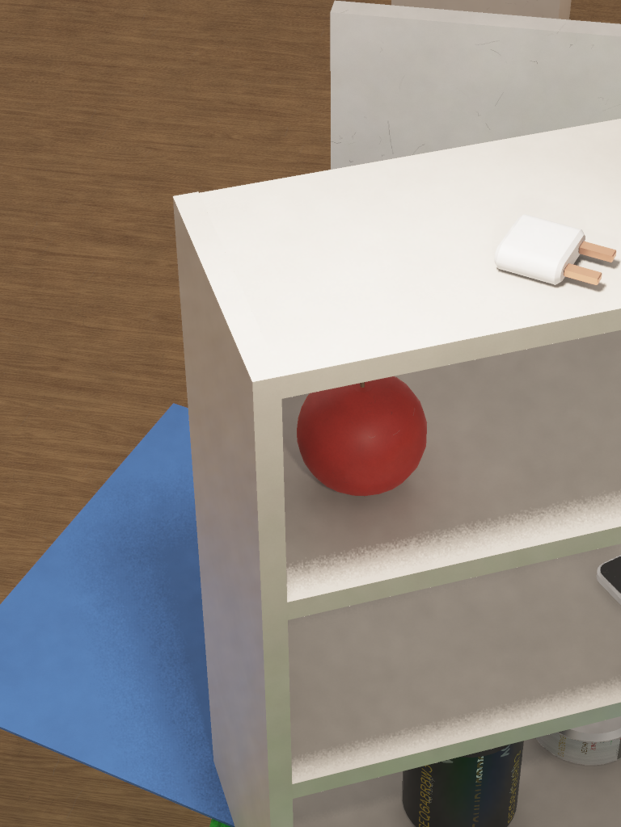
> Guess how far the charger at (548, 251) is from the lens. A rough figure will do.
Depth: 0.9 m.
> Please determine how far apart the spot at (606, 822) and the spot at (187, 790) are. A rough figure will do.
Around 0.3 m, point to point.
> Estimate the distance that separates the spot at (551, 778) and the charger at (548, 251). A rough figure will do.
Approximately 0.5 m.
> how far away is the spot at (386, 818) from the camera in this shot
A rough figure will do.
Maybe 1.3 m.
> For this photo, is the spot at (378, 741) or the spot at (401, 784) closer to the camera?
It's the spot at (378, 741).
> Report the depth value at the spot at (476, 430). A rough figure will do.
Looks like 1.1 m.
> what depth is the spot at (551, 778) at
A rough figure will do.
Looks like 1.3 m.
